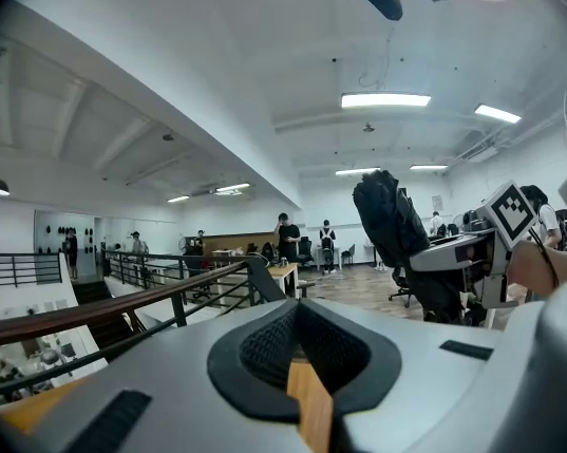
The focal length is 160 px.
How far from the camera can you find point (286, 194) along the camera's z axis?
11.479 ft

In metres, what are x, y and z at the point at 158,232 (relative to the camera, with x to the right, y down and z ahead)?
(-4.628, 0.254, 5.095)

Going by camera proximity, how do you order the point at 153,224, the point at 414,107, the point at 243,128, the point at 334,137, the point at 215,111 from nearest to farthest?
the point at 215,111, the point at 243,128, the point at 414,107, the point at 334,137, the point at 153,224

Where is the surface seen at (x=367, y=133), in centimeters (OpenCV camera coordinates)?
(190.7, -211.9, 302.2)

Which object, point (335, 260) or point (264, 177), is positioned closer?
point (264, 177)

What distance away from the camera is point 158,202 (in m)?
5.14

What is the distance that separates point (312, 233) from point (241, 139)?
3.99 meters

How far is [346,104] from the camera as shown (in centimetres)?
151.4

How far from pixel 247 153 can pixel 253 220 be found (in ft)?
12.54

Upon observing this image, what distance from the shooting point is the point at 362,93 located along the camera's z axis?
1.36 meters

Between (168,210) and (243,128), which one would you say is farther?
(168,210)

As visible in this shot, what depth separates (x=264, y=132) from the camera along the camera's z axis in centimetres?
236.7

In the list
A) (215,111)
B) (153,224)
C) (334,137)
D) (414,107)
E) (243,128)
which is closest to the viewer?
(215,111)

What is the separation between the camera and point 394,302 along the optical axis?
6.954 feet

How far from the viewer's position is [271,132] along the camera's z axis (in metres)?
2.71

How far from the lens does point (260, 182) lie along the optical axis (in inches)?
95.47

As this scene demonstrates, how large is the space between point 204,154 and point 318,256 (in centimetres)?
434.5

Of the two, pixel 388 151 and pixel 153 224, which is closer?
pixel 388 151

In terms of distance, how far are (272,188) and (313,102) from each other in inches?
66.96

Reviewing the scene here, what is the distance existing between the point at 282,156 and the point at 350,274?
3506mm

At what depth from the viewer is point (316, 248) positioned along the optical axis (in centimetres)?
511.4

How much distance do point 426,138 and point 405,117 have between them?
1.44m

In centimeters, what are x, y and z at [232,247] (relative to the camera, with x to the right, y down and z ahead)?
(-192.5, 80.4, 588.2)
